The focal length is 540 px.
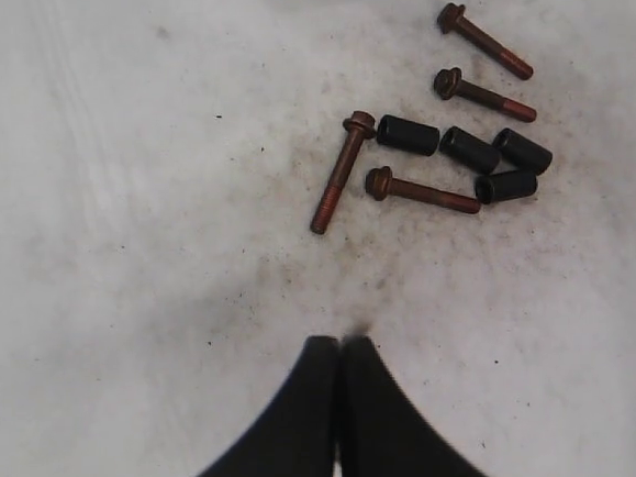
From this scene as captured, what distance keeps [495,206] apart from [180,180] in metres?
0.19

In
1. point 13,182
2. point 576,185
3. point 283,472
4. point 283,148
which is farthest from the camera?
point 576,185

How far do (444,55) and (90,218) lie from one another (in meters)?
0.23

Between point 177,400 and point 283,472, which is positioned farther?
point 177,400

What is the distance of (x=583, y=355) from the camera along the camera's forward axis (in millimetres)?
342

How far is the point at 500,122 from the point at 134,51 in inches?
8.91

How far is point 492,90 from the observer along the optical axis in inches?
13.90

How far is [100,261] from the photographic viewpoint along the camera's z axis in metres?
0.27

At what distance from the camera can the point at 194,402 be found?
0.27 metres

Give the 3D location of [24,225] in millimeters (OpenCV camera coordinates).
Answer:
(-138, -6, 261)

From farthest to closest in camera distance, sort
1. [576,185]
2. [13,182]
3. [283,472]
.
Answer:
[576,185]
[13,182]
[283,472]

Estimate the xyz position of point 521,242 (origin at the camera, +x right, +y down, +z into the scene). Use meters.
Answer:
(0.128, 0.002, 0.342)

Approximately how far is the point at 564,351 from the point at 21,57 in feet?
1.14

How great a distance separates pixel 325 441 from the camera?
0.08 metres

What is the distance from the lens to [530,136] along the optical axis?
14.03 inches

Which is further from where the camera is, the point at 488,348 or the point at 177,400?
the point at 488,348

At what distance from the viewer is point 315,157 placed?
30.9 centimetres

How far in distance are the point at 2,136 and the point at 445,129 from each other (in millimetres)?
244

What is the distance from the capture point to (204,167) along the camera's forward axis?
290 millimetres

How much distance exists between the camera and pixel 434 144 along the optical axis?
1.045 feet

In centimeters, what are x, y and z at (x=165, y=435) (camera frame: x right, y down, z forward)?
(-7.3, 9.4, 26.5)

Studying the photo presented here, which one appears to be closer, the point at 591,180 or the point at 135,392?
the point at 135,392

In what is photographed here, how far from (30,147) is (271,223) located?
0.12 meters
